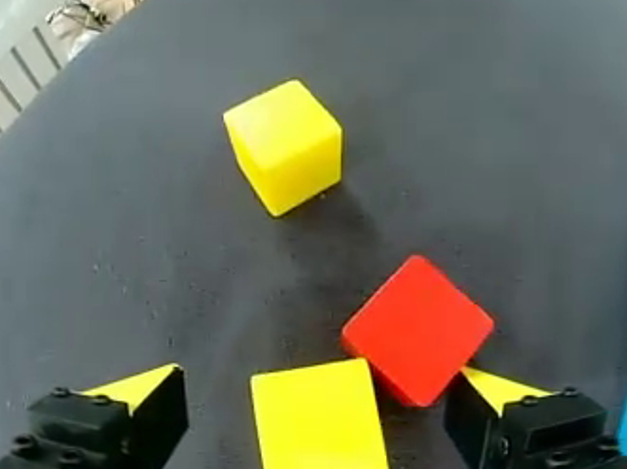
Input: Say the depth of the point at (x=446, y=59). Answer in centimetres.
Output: About 17.5 cm.
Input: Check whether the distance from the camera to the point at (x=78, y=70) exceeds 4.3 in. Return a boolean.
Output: True
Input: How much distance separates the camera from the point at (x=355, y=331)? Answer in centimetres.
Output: About 9.6 cm.
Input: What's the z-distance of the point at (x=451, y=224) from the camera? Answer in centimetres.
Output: About 13.7 cm.
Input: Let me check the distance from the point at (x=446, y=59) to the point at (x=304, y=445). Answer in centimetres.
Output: About 17.6 cm.
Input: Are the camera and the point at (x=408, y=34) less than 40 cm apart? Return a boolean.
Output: True
